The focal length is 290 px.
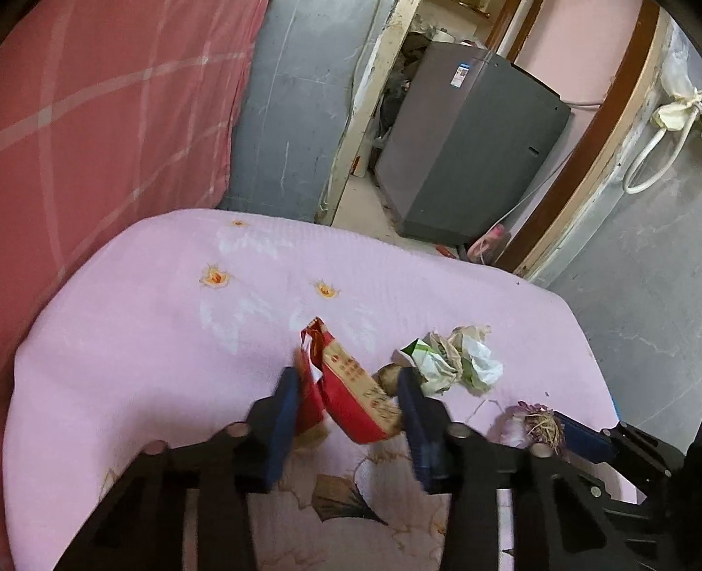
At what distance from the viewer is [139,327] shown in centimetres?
10.6

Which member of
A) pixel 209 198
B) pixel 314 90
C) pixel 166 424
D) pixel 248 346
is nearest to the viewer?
pixel 166 424

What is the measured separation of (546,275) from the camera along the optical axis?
854 millimetres

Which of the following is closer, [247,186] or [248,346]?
[248,346]

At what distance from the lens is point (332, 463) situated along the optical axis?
0.10 metres

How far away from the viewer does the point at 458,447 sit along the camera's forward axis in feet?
0.22

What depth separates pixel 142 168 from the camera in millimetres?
182

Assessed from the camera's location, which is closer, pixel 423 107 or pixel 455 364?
pixel 455 364

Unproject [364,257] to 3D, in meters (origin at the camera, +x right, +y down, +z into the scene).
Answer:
(0.009, -0.020, 0.201)

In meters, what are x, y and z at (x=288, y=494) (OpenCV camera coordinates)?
(-0.023, 0.077, 0.084)

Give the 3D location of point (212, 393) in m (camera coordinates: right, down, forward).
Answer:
(-0.056, 0.043, 0.100)

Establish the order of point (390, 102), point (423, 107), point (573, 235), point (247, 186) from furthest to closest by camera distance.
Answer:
point (390, 102)
point (423, 107)
point (573, 235)
point (247, 186)

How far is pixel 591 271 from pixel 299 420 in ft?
3.36

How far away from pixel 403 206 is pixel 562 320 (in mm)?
969

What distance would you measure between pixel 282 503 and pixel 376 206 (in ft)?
4.34

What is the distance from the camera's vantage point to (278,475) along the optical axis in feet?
0.22

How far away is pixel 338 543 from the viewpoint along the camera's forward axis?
0.244ft

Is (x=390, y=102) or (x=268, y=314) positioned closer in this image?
(x=268, y=314)

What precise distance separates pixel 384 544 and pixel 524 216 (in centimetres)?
121.3

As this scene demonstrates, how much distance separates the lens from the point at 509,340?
187mm

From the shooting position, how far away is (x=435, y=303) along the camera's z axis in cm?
19.1

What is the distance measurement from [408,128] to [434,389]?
4.096 feet

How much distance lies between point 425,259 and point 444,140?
85.8cm
